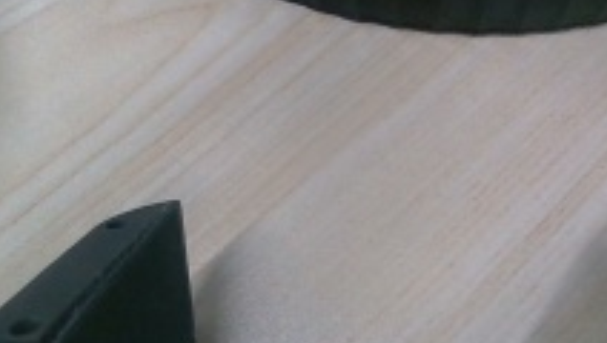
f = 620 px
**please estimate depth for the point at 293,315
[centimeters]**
10.3 centimeters

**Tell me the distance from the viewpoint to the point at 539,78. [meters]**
0.125 meters

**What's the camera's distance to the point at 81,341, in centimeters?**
6.6 centimeters

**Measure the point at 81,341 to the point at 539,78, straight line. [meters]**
0.100 meters

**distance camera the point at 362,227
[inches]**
4.4 inches

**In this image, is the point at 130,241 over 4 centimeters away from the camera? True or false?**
true

